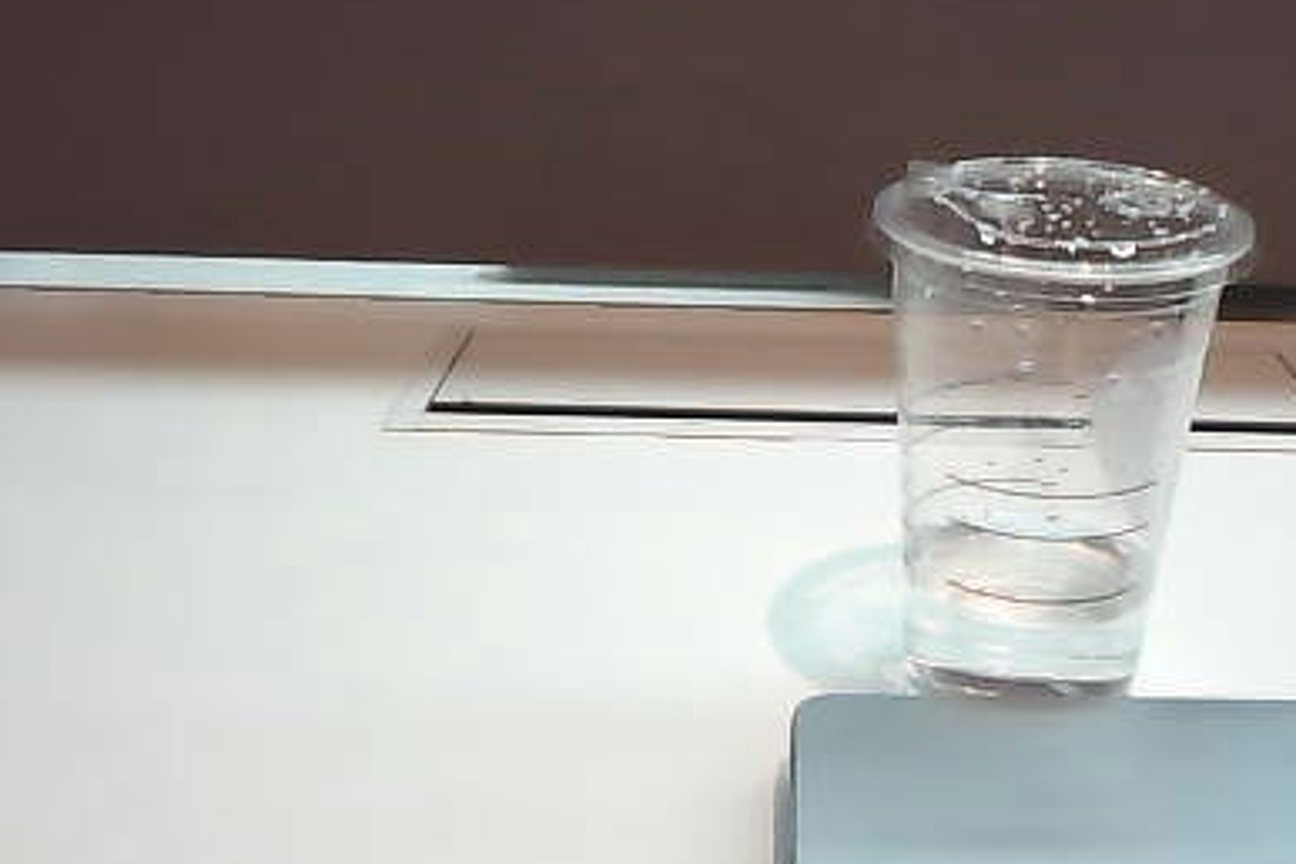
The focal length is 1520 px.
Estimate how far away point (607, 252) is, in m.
0.720
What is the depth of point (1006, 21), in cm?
67.1
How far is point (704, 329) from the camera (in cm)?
71.1
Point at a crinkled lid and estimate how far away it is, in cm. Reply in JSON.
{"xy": [1080, 222], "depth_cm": 37.4}
